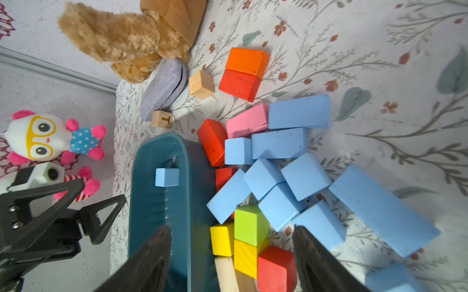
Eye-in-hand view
fingertip distance (the slim blue bar near column 400, row 226):
12 cm
the red cube near column 277, row 279 separation from fingertips:
10 cm
gripper-frame in-plane gripper move to the tan cube near column 200, row 81:
Left: 5 cm; up: 5 cm
